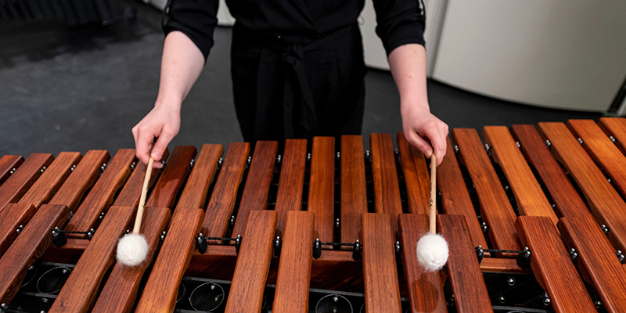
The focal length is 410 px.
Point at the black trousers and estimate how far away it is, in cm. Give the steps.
Position in the image: (298, 85)
Opposite edges: (232, 82), (364, 87)
Size in the image = sqrt((364 - 232)^2 + (87 - 82)^2) = 132 px
Actual size: about 33.1 cm
Distance = focal length * actual size / size in the image = 410 * 33.1 / 132 = 102.8 cm
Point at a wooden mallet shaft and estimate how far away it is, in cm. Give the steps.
Position in the image: (433, 194)
Opposite edges: (433, 153), (433, 233)
Size in the image = 233 - 153 = 80 px
Actual size: about 12.9 cm
Distance = focal length * actual size / size in the image = 410 * 12.9 / 80 = 66.1 cm
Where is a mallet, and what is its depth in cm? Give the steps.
Position in the image: (431, 238)
Opposite edges: (431, 271), (433, 153)
Size in the image = sqrt((433 - 431)^2 + (271 - 153)^2) = 118 px
Actual size: about 17.2 cm
Distance = focal length * actual size / size in the image = 410 * 17.2 / 118 = 59.8 cm
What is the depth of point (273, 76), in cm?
101.2
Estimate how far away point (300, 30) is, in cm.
93.9
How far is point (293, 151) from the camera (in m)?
0.890
